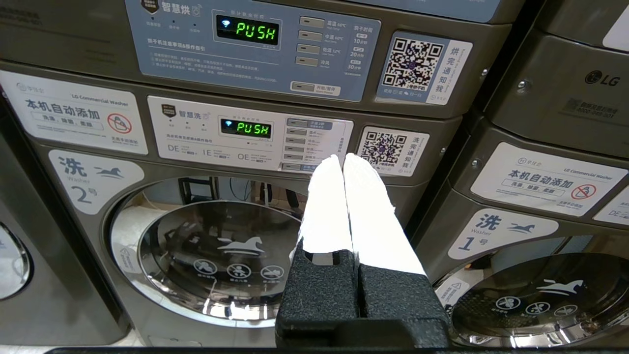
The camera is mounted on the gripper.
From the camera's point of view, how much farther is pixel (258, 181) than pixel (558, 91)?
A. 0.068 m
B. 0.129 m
B
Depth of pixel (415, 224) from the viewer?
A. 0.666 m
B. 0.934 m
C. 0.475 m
A
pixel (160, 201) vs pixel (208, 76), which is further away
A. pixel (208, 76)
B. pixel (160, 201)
B
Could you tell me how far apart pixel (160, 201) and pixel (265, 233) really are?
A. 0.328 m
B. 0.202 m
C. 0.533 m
B
